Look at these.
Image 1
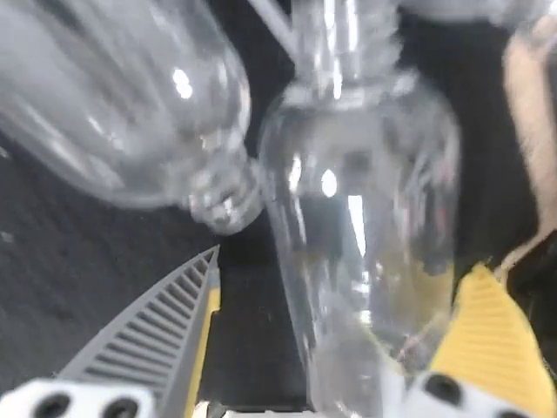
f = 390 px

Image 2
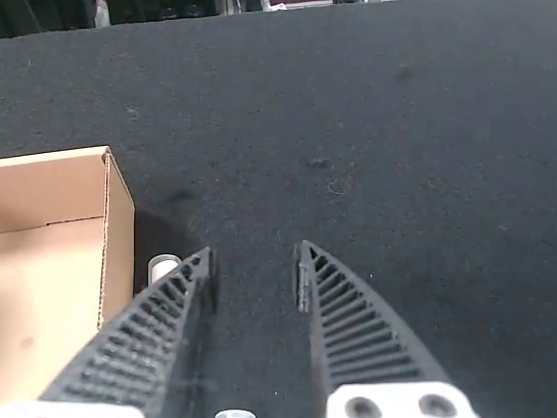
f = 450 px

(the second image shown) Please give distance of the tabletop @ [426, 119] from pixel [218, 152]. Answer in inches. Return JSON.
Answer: {"estimate_in": 5.6}
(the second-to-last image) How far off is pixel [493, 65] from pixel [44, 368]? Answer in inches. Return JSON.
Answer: {"estimate_in": 7.5}
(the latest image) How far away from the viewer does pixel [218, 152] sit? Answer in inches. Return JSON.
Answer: {"estimate_in": 11.5}
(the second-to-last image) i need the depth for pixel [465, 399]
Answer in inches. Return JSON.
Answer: {"estimate_in": 2.8}
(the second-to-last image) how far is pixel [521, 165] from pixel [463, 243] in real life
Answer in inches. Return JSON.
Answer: {"estimate_in": 1.1}
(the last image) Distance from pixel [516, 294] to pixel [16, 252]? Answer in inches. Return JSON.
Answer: {"estimate_in": 10.5}
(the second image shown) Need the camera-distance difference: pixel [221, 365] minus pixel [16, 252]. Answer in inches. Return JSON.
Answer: {"estimate_in": -1.3}
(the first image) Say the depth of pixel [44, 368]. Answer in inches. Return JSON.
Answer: {"estimate_in": 6.3}
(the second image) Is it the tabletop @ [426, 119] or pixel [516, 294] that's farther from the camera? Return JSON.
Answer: {"estimate": "tabletop @ [426, 119]"}
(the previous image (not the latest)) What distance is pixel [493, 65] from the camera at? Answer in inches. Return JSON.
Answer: {"estimate_in": 4.1}
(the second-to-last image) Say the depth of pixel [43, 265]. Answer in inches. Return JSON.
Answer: {"estimate_in": 5.4}
